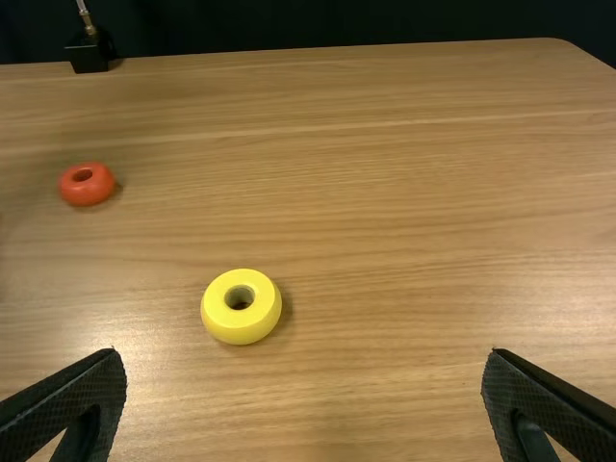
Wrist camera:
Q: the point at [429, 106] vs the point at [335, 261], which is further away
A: point at [429, 106]
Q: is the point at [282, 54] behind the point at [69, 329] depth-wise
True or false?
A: True.
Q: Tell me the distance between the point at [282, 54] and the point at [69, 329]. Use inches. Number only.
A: 18.3
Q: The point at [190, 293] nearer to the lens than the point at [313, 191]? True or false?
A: True.
